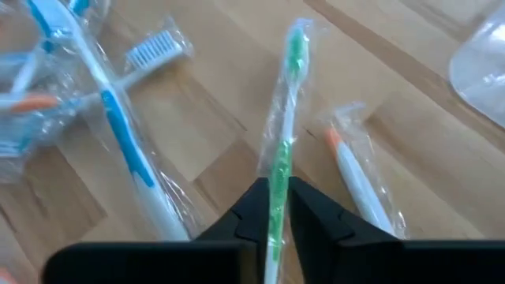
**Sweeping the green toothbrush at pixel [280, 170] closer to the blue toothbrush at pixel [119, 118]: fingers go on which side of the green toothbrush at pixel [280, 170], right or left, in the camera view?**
Right

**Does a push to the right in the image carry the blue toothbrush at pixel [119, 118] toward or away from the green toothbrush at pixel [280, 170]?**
Toward

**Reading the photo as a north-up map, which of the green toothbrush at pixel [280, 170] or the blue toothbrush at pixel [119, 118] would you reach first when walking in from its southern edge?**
The green toothbrush

